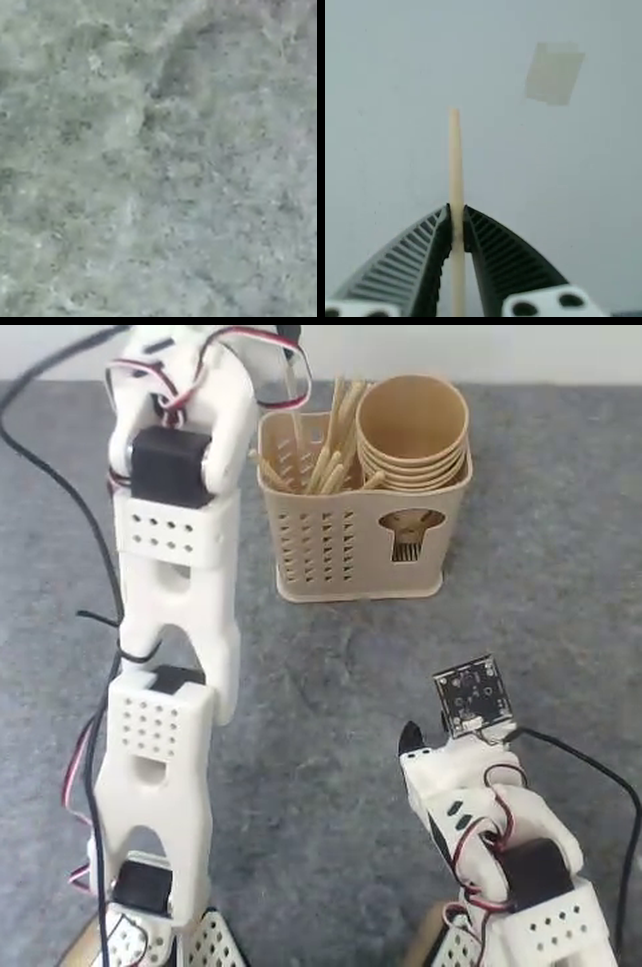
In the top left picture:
I'd like to know the distance between the surface at (272, 227) and the surface at (70, 264). -> approx 50mm
What's the depth to the surface at (272, 227)? -> It's about 178mm away.
What's the length of the vector from the surface at (245, 293) to the surface at (117, 26)? -> They're about 87mm apart.
